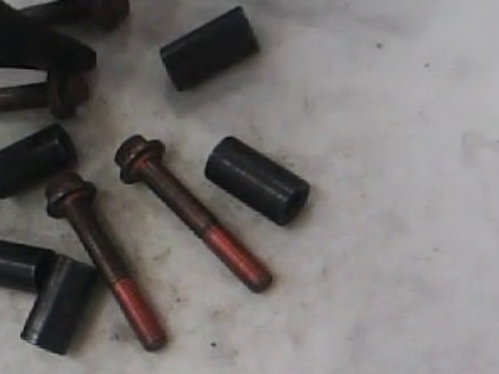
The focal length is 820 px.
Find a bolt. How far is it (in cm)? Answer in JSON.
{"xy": [137, 158], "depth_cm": 29.9}
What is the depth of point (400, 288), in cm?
27.3
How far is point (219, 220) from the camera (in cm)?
29.1
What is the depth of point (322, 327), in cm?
27.8
